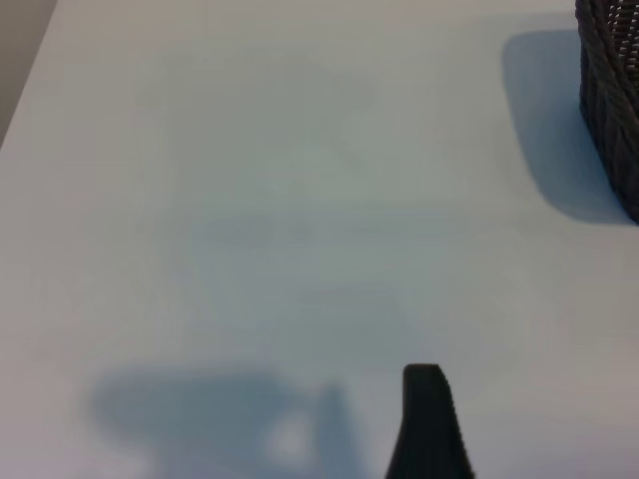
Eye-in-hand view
Nearer to camera: the point at (364, 433), or the basket wall at (610, 111)? Answer: The point at (364, 433).
Is the point at (321, 176) or the point at (337, 62) the nearer one? Answer: The point at (321, 176).
The point at (180, 156) is it farther from camera than the point at (484, 378)? Return a boolean. Answer: True
